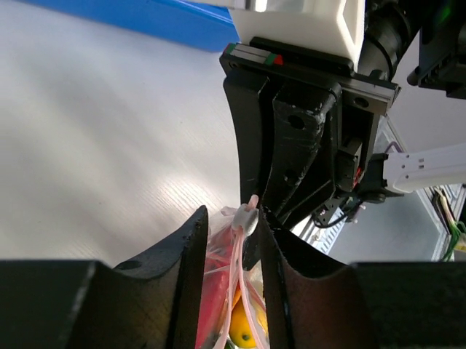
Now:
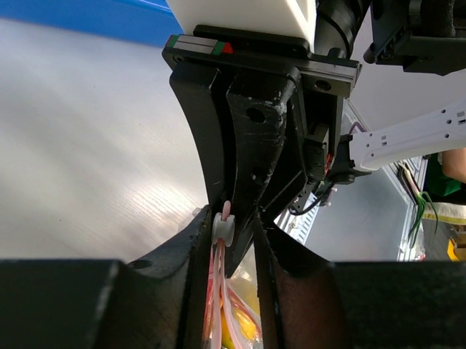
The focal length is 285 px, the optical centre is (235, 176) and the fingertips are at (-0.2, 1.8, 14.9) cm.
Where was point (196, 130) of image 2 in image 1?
[240, 130]
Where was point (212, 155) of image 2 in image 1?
[251, 154]
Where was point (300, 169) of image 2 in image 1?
[329, 178]
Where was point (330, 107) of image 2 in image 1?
[366, 123]
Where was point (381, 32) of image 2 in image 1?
[427, 57]
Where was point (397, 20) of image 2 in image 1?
[445, 47]
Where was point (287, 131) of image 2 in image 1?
[323, 140]
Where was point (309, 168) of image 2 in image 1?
[339, 179]
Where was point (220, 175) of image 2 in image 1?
[255, 173]
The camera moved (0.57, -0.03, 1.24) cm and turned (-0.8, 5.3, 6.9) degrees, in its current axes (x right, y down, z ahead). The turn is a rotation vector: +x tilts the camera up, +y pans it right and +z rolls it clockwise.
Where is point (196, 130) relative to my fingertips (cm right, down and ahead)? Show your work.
In image 1: (240, 130)
Lens distortion: too large to triangulate
Depth ~ 13.9 cm
Right of the camera = (x - centre x) * depth / focal length = (196 - 235) * 13.9 / 285 = -1.9 cm
Down from the camera = (y - centre y) * depth / focal length = (130 - 176) * 13.9 / 285 = -2.2 cm
From the fingertips = (right, down, depth) - fingertips = (-1.9, -2.2, 13.9) - (-0.2, 1.8, 14.9) = (-1.7, -4.0, -1.0) cm
Is that point where the fingertips would close? no
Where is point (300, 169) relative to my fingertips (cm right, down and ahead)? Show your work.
In image 1: (329, 178)
Lens distortion: small
Corrected for the turn = (329, 178) rotated by (0.8, -5.3, -6.9) degrees = (300, 165)
Shift in y = 165 - 169 = -4 px, too small to triangulate
Depth ~ 16.5 cm
Right of the camera = (x - centre x) * depth / focal length = (300 - 235) * 16.5 / 285 = 3.8 cm
Down from the camera = (y - centre y) * depth / focal length = (169 - 176) * 16.5 / 285 = -0.4 cm
From the fingertips = (right, down, depth) - fingertips = (3.8, -0.4, 16.5) - (-0.2, 1.8, 14.9) = (4.0, -2.2, 1.6) cm
Is that point where the fingertips would close? no
